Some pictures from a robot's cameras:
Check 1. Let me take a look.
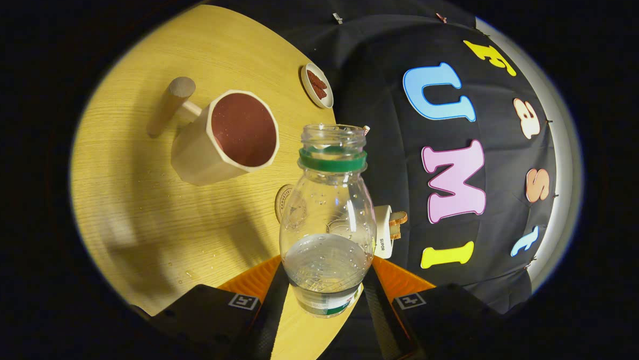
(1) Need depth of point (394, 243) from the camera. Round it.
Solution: Depth: 26 inches.
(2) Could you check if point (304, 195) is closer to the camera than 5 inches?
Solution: yes
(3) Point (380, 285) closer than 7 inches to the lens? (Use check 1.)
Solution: yes
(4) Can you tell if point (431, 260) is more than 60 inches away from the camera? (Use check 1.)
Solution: no
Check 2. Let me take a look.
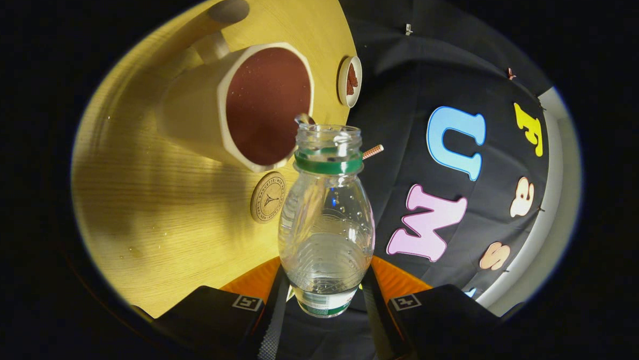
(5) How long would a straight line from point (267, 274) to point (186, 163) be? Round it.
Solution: Roughly 5 inches in a straight line.
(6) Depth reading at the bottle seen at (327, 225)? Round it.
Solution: The depth is 3 inches.
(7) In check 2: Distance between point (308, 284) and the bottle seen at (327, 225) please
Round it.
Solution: 2 inches
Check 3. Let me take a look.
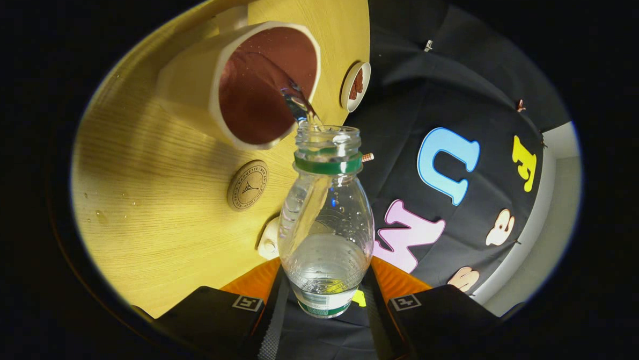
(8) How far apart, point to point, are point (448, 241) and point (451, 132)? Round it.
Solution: It's about 22 inches.
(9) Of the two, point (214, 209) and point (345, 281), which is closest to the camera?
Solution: Going with point (345, 281).
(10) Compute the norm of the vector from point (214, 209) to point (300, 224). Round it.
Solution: 7 inches
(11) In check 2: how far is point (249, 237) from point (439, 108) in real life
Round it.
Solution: Straight line: 32 inches.
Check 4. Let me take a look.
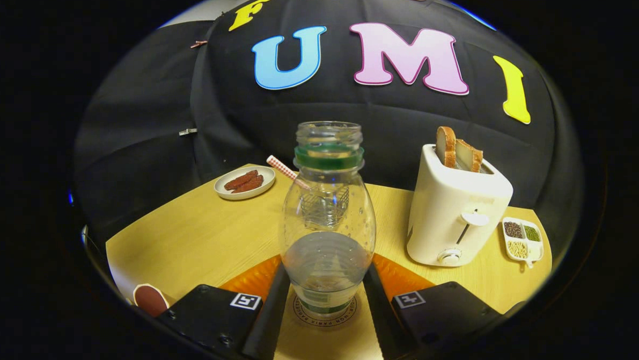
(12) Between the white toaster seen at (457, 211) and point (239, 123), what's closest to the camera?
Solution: the white toaster seen at (457, 211)
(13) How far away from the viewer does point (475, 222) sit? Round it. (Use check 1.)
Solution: I'd estimate 20 inches.
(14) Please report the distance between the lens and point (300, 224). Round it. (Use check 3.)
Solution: 4 inches.
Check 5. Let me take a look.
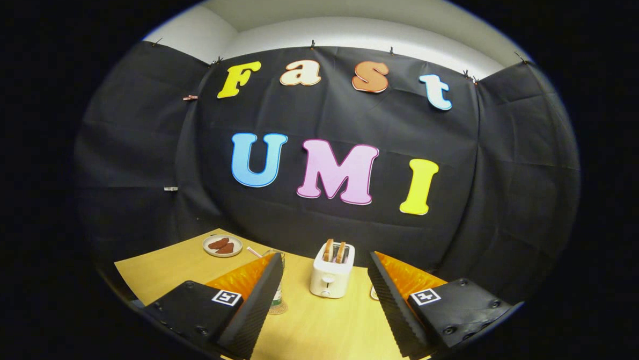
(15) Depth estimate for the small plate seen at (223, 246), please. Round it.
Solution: 27 inches from the camera.
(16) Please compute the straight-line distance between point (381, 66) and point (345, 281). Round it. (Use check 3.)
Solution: Estimated: 38 inches.
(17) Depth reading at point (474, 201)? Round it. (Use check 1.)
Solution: Approximately 20 inches.
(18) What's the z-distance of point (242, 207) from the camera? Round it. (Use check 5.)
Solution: Roughly 35 inches from the viewpoint.
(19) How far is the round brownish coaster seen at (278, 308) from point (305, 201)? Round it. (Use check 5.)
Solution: I'd say 21 inches.
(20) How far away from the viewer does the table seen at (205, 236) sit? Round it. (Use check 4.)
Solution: The table seen at (205, 236) sits about 12 inches away.
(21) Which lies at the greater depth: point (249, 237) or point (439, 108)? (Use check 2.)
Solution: Point (439, 108) is more distant.
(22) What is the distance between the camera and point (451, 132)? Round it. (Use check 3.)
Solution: Depth: 23 inches.
